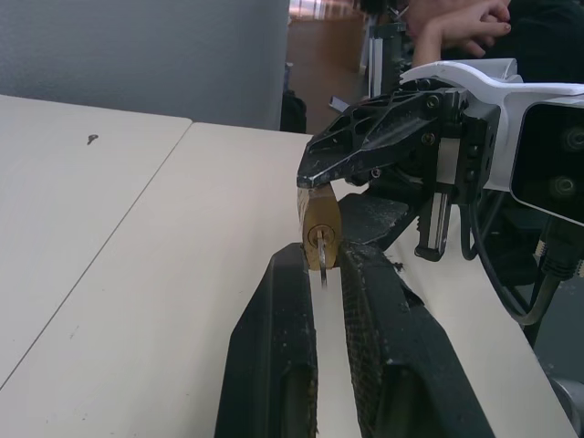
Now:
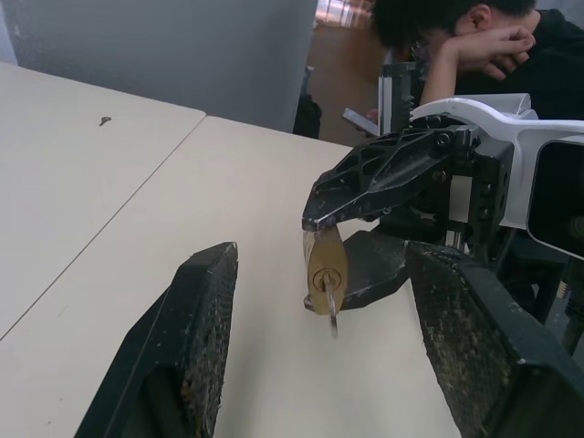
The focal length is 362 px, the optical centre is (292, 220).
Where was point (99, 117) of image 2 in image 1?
[85, 136]
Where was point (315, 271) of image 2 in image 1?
moved
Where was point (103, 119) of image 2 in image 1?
[90, 137]
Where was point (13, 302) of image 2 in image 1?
[23, 327]
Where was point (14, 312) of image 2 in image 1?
[25, 337]
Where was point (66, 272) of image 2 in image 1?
[72, 292]
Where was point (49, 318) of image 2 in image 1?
[61, 339]
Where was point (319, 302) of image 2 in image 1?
moved
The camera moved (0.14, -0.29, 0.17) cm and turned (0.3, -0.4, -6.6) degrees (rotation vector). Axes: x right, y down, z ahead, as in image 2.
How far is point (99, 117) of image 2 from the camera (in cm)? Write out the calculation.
Same point in image 1: (85, 136)
Lens distortion: small
Without the rotation = (85, 136) rotated by (-0.3, 0.4, 6.6) degrees = (99, 115)
Parallax in y = 115 - 117 = -2 px, too small to triangulate
Depth: about 52.4 cm
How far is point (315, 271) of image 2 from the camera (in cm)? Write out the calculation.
Same point in image 1: it moved, so can't triangulate
Depth: about 11.1 cm
